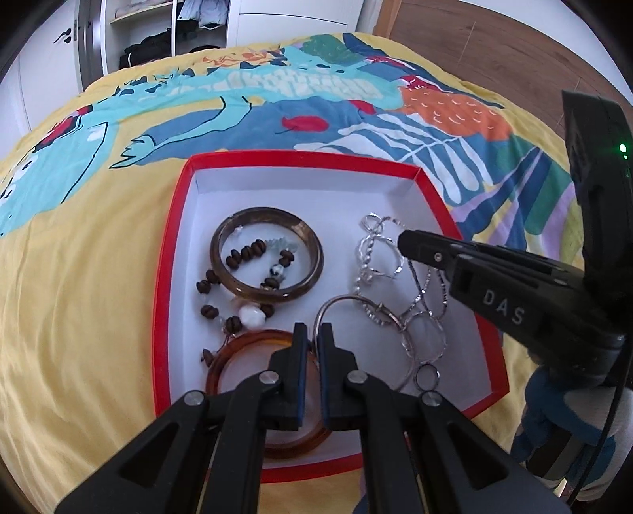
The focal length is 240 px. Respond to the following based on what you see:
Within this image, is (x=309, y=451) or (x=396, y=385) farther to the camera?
(x=396, y=385)

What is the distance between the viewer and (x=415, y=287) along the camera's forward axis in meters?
0.174

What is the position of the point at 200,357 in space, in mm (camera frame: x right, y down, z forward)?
(-65, 52, 123)

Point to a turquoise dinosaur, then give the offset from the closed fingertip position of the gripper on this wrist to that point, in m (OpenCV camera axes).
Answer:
(277, 83), offset (-0.068, -0.382, 0.230)

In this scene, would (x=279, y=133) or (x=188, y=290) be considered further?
(x=279, y=133)

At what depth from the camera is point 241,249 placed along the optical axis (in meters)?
0.156

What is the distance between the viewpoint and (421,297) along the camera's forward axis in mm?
171

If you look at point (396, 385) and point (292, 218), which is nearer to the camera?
point (396, 385)

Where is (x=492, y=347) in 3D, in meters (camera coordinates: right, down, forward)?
(0.124, 0.056, 0.128)

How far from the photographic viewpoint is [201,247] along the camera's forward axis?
15.6 centimetres

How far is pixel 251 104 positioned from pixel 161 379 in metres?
0.358

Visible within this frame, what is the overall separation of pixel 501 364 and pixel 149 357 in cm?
22.7

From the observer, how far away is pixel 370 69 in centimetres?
47.3

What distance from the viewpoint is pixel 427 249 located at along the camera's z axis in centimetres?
13.4

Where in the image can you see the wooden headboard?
(494, 43)

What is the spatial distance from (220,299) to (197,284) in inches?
0.68

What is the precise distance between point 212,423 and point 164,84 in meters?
0.622

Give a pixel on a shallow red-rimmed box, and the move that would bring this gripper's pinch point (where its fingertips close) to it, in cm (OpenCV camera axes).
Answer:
(170, 257), offset (-8.2, -4.0, -0.7)

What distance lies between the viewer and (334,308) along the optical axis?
0.155 m

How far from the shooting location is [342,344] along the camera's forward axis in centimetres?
14.4
